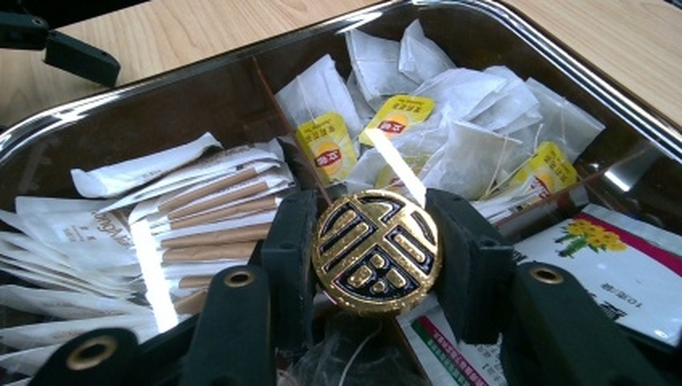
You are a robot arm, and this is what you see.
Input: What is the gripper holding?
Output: It is holding a round gold piece with a dark raised-line design.
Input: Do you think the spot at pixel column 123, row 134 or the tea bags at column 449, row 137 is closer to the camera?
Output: The tea bags at column 449, row 137
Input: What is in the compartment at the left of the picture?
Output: White and brown paper packets
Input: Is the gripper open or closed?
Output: The gripper is partly closed, with its fingers on either side of an object.
